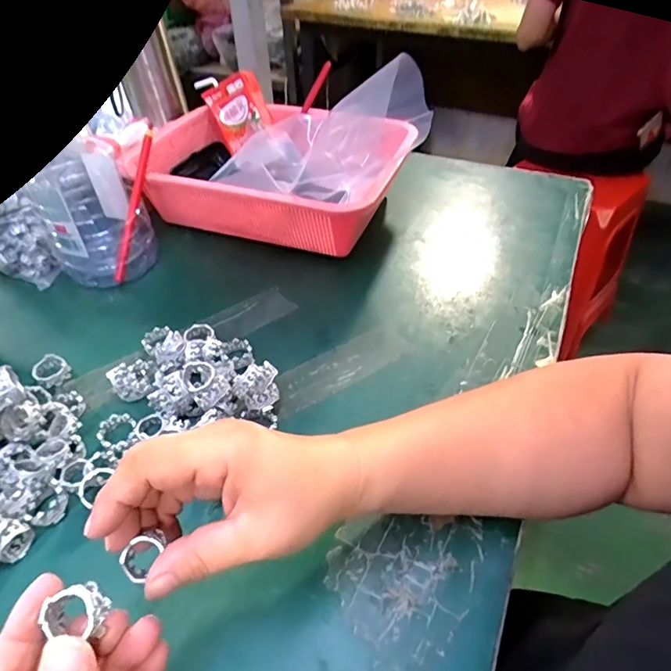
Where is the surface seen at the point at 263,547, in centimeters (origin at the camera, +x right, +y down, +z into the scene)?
(-3.3, 9.7, 21.4)

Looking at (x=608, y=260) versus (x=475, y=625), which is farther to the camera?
(x=608, y=260)

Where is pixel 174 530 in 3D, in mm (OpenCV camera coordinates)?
(-85, 104, 248)

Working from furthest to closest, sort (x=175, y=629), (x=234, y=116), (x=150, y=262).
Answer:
(x=234, y=116) > (x=150, y=262) > (x=175, y=629)

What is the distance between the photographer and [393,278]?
0.463 metres

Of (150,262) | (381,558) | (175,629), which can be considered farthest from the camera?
(150,262)

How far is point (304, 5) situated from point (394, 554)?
1.527 m

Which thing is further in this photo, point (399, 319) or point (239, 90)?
point (239, 90)

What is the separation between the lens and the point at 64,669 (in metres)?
0.169

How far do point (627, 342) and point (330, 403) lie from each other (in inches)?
50.79

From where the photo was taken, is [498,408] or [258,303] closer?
[498,408]

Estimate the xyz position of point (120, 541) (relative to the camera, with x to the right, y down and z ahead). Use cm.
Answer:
(-10.2, 9.8, 22.1)

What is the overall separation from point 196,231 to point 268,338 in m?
0.202

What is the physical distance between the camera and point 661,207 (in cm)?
168.4

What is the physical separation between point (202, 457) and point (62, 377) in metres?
0.251

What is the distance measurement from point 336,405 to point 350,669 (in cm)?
17.1

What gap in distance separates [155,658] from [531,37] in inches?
40.60

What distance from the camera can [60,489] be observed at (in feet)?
1.026

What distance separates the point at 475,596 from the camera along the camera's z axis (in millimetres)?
271

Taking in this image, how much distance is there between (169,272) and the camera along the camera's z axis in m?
0.503

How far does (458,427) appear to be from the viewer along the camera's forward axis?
0.269 metres

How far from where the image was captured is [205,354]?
0.391 metres

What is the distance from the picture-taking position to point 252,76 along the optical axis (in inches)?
22.22
